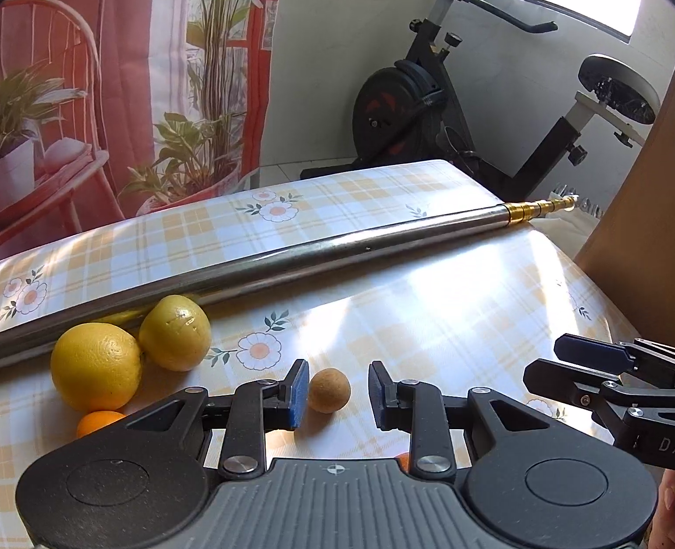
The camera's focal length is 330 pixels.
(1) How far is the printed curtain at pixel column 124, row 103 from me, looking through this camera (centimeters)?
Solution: 45.0 centimeters, roughly.
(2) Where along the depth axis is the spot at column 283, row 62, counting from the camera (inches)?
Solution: Around 41.3 inches.
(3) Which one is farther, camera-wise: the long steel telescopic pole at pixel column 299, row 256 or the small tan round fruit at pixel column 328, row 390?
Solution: It would be the long steel telescopic pole.
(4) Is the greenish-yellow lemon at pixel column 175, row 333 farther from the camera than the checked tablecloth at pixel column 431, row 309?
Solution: nope
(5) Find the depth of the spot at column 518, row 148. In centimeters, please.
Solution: It's roughly 97.0 centimeters from the lens.
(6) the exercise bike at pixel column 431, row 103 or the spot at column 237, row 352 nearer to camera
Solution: I'd say the spot at column 237, row 352.
